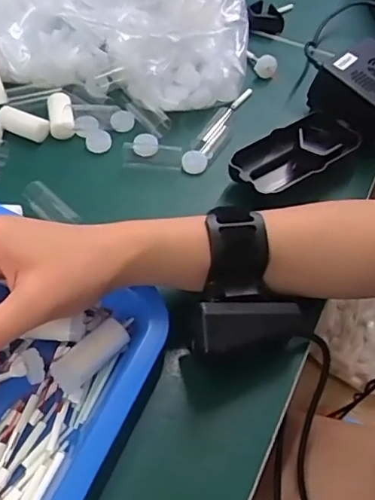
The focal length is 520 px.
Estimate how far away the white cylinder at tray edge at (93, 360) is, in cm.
31.2
